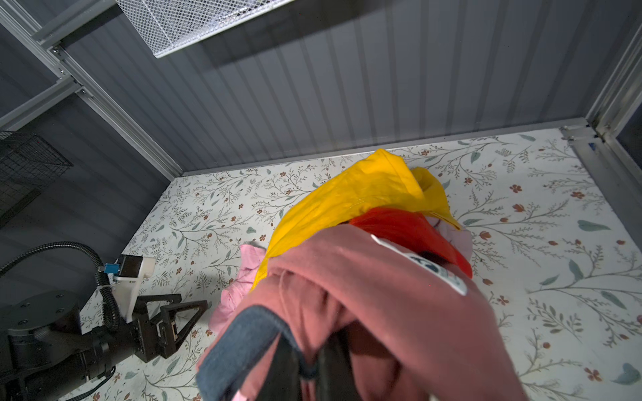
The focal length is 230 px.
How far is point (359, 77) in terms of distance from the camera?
1.606ft

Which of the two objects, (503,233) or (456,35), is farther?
(456,35)

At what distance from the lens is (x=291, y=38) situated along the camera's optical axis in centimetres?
46.1

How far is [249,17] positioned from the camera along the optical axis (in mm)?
330

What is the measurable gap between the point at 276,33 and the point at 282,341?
1.732ft

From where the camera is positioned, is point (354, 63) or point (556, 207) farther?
point (354, 63)

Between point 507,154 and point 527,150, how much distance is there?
0.108 feet

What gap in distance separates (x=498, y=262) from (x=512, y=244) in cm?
3.7

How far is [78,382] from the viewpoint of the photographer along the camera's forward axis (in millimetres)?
286

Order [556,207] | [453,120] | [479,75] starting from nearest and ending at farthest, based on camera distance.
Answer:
[556,207]
[479,75]
[453,120]

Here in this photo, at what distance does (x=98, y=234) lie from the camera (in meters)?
0.68

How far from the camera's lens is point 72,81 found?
0.63m

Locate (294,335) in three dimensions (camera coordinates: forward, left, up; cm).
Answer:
(7.1, 0.5, -4.2)

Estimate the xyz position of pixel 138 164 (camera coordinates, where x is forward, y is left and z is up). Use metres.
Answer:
(0.794, 0.602, 0.102)

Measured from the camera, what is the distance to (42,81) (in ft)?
1.94

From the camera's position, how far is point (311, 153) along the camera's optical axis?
2.276 ft

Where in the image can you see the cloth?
(382, 295)

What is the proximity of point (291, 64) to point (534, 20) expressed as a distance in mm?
426
